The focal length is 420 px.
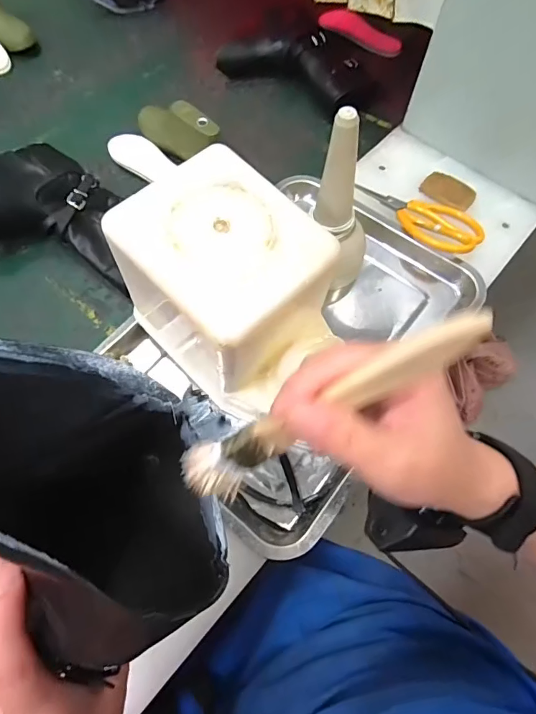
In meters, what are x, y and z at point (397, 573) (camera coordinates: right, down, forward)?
(0.134, 0.224, 0.434)

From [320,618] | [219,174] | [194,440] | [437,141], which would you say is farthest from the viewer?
[437,141]

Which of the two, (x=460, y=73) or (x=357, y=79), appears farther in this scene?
(x=357, y=79)

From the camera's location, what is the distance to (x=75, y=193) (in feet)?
1.75

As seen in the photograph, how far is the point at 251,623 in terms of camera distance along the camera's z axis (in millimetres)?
423

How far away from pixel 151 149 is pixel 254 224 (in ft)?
1.43

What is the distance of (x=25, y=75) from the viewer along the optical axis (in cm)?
73.6

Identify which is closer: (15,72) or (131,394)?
(131,394)

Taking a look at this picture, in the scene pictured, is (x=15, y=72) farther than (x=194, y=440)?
Yes

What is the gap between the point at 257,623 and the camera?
1.373 feet

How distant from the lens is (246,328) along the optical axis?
11.64 inches

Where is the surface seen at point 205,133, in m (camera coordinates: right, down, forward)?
(-0.086, -0.311, 0.585)

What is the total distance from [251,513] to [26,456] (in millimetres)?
251

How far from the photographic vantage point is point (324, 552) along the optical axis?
44.1 cm

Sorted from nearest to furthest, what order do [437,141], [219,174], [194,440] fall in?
[194,440] < [219,174] < [437,141]

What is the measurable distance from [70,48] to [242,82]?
326 millimetres

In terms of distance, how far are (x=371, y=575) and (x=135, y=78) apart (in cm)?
83.5

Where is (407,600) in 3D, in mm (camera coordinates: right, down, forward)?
(133, 232, 401)

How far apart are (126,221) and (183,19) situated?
0.74 metres

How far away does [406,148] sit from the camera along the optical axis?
607 mm

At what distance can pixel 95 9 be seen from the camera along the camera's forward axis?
2.634 ft

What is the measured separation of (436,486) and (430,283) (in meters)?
0.38

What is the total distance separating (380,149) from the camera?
60.4 cm
